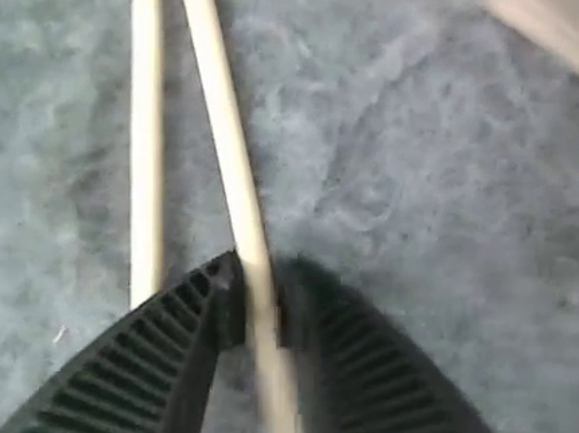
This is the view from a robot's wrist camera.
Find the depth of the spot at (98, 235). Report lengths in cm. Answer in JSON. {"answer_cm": 11.9}
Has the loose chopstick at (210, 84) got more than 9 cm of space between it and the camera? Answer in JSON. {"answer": true}
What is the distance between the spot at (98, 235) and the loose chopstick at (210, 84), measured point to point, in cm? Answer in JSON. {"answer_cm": 3.7}
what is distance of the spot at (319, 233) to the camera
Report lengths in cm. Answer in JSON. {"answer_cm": 11.9}
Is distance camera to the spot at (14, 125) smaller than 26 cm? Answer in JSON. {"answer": true}
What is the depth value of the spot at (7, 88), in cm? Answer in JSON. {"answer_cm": 11.6}
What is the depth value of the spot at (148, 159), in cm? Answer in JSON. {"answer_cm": 11.6}
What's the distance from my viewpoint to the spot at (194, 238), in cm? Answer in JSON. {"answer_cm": 11.9}
